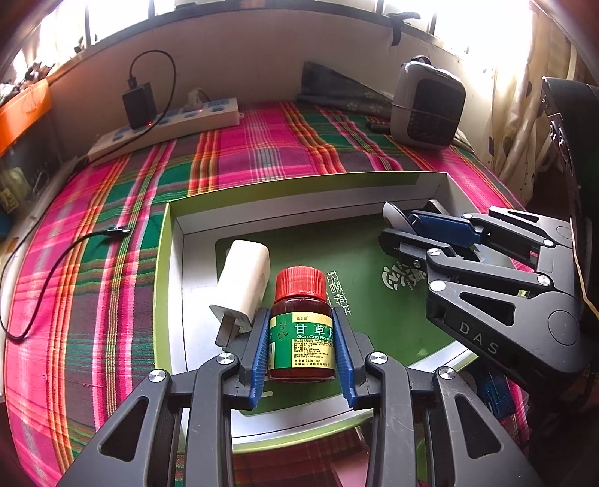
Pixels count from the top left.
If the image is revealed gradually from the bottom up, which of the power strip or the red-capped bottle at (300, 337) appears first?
the red-capped bottle

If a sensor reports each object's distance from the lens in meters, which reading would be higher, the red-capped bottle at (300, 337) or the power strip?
the power strip

